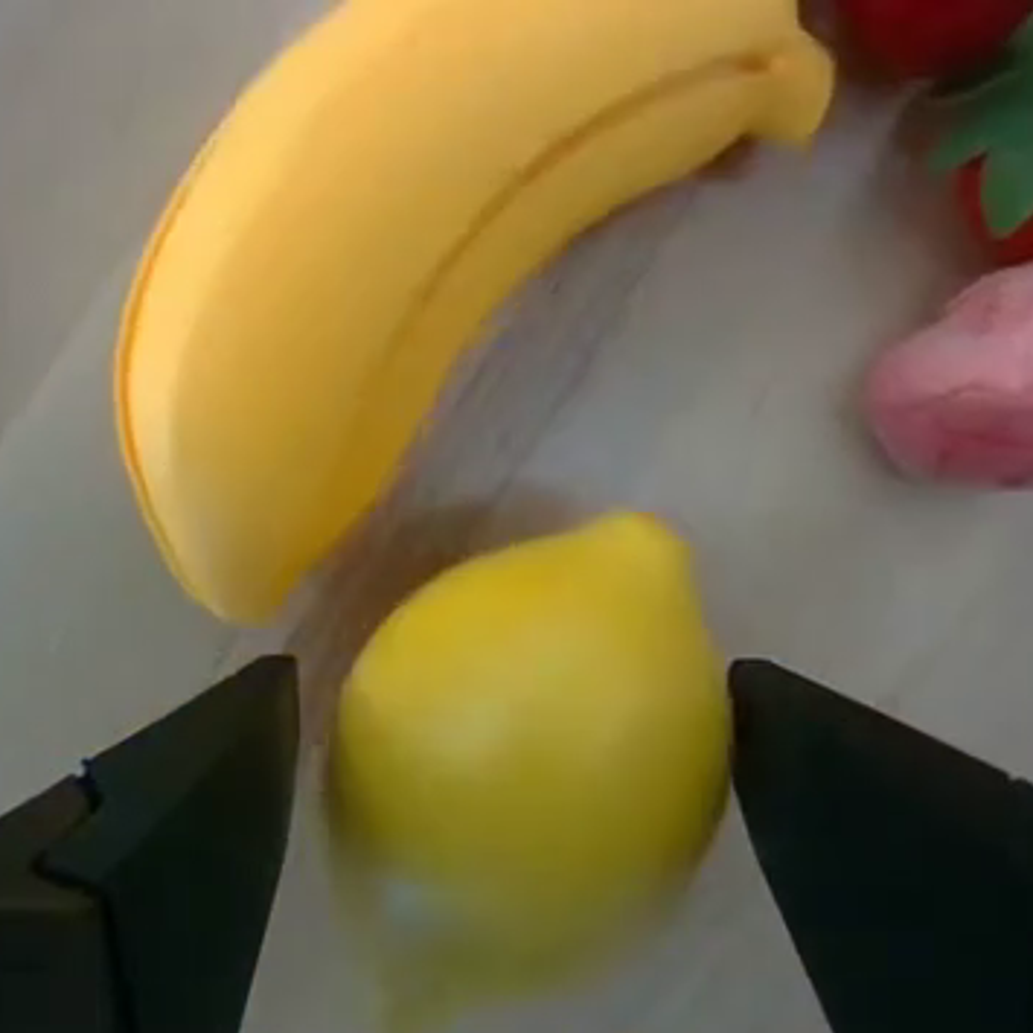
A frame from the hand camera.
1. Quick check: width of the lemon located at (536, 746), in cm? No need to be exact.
approx. 4cm
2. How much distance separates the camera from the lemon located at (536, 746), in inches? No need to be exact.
approx. 4in
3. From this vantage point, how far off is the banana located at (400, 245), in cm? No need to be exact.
approx. 9cm
